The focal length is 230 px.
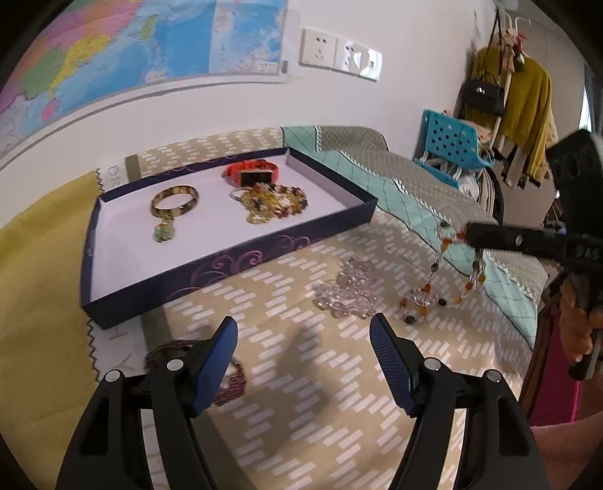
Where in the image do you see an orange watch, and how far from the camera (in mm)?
(253,173), 271 mm

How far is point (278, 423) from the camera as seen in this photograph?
0.357 ft

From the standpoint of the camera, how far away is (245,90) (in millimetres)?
320

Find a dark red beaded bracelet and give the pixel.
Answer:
(233, 380)

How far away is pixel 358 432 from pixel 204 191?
296 millimetres

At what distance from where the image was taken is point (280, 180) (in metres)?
0.308

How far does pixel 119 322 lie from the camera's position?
0.434ft

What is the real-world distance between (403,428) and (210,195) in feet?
0.984

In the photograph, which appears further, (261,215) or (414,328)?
(261,215)

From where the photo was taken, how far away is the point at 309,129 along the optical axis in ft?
1.425

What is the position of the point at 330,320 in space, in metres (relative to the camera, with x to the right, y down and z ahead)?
(0.021, 0.044, 0.165)

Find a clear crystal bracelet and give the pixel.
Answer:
[349,292]

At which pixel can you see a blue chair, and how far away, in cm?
(449, 147), 64.7 cm

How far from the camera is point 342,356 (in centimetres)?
14.5

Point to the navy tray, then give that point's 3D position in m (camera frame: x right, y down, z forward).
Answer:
(226, 264), at (-0.057, 0.003, 0.169)

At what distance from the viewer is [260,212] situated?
0.240m

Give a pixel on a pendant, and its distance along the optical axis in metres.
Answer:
[164, 231], 0.197 metres

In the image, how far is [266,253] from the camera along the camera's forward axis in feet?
0.620

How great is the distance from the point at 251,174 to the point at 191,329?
0.663 ft

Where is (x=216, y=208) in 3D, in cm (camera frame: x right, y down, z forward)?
(-9.6, -5.9, 24.5)

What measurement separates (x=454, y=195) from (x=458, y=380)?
415 millimetres

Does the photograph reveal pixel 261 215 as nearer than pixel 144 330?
No
